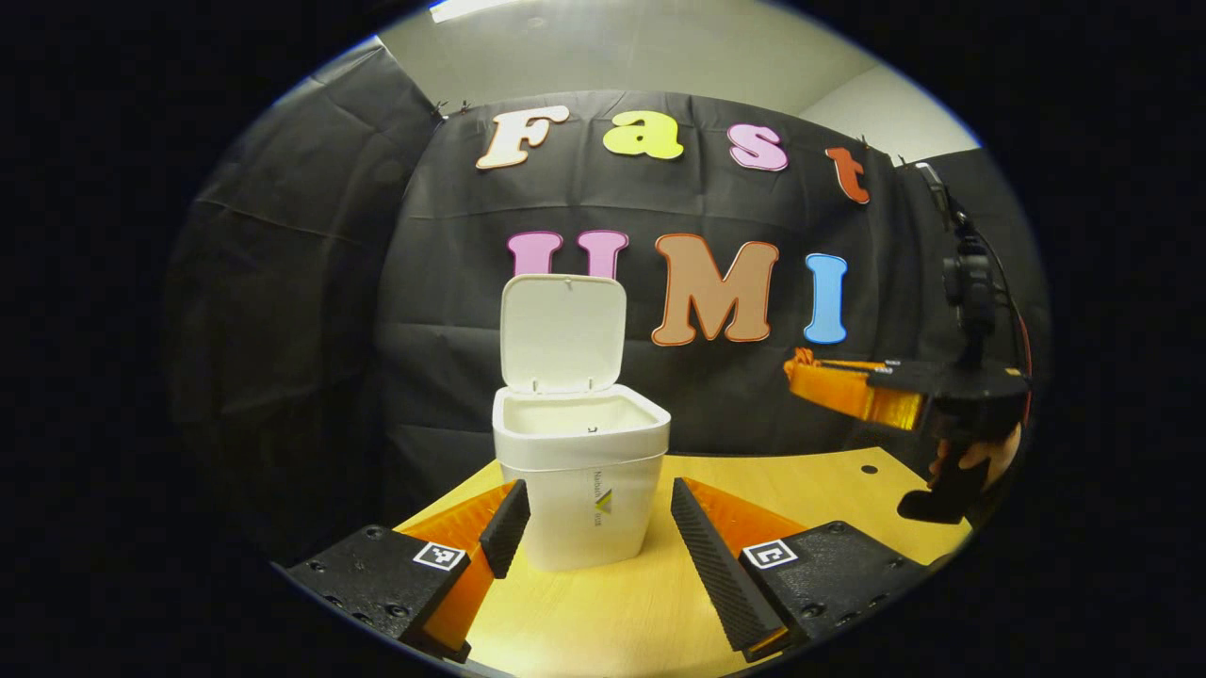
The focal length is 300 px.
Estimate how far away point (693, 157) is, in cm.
63.8
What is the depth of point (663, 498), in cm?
50.7
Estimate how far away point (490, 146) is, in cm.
69.5
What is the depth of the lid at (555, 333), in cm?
45.0
